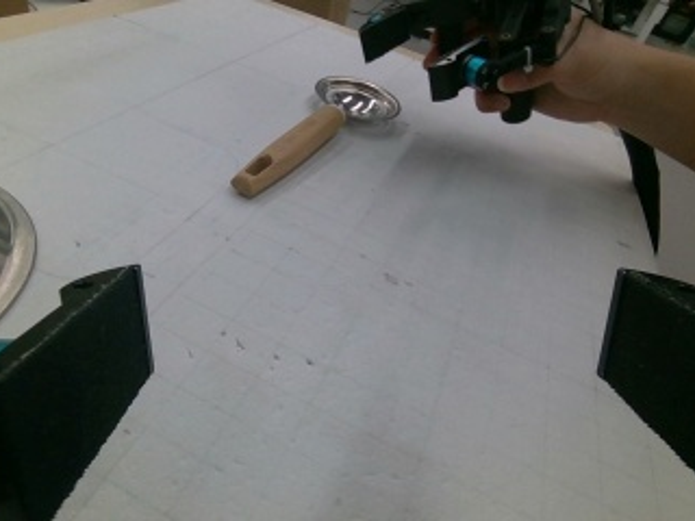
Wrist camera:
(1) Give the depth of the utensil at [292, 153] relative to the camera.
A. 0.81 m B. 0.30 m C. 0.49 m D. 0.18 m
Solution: B.
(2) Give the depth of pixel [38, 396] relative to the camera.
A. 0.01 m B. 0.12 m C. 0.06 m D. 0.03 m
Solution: C.
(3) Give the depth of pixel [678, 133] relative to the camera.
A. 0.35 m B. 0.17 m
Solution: A.
